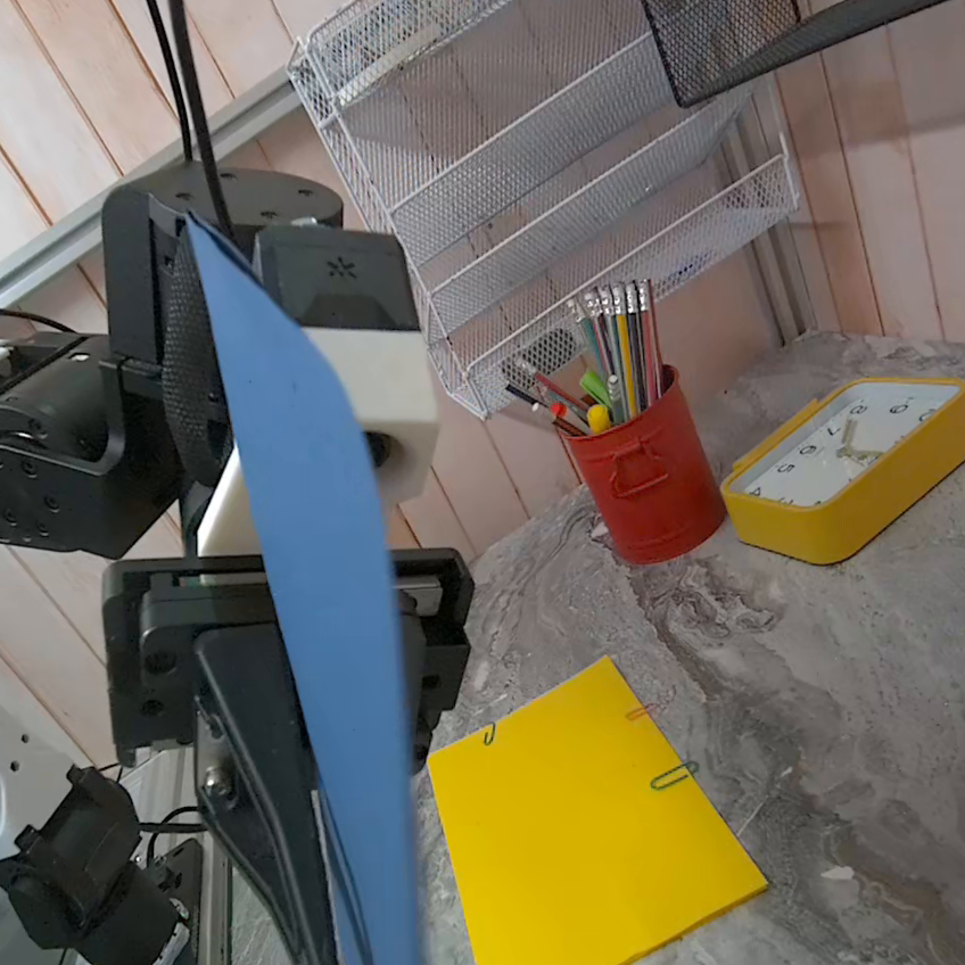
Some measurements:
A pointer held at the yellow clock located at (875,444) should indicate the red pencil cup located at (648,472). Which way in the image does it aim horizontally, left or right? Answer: Left
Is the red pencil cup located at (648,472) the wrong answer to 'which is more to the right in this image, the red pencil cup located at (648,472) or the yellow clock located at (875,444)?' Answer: Yes
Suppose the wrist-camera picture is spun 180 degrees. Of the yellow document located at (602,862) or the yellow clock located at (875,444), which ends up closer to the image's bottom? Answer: The yellow clock
